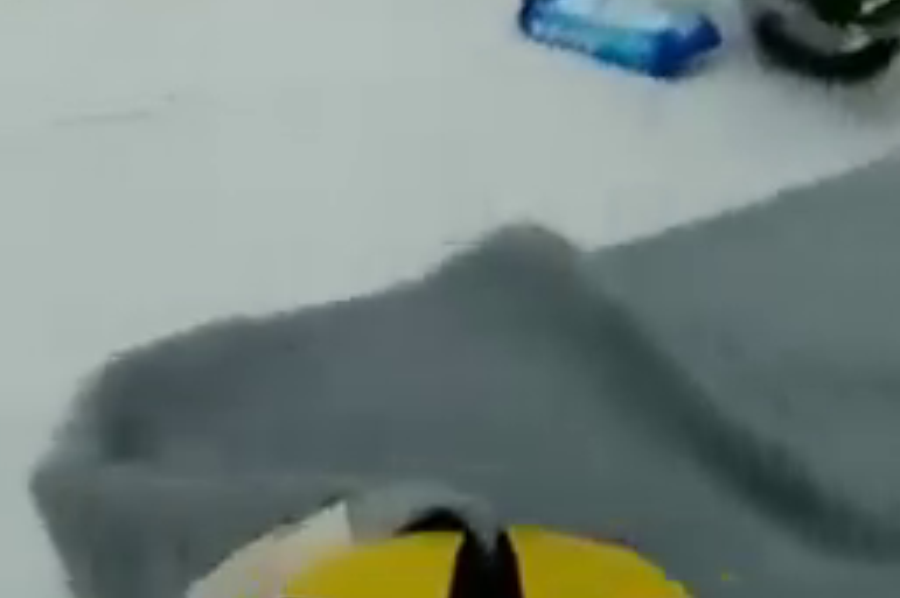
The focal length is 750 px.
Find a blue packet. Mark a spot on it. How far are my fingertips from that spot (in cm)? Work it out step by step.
Where the fingertips would meet: pixel (457, 508), depth: about 12.4 cm
Blue packet: pixel (632, 33), depth: about 60.5 cm
Forward = object depth - fingertip depth = 60.5 - 12.4 = 48.1 cm
Right of the fingertips: about 13.7 cm
Down from the fingertips: about -20.9 cm
Total distance = sqrt(forward^2 + right^2 + down^2) = sqrt(48.1^2 + 13.7^2 + (-20.9)^2) = 54.2 cm
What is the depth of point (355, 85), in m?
0.535
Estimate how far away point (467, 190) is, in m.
0.418
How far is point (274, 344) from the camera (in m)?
0.282
